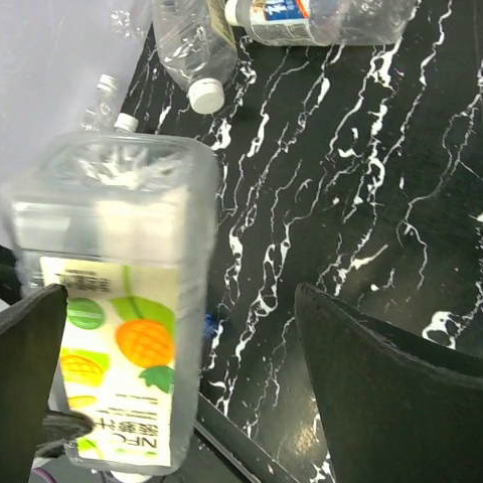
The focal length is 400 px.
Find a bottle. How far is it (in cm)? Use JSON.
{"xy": [194, 35], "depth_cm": 44.9}
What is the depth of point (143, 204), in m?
0.14
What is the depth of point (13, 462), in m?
0.10
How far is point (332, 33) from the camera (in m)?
0.37
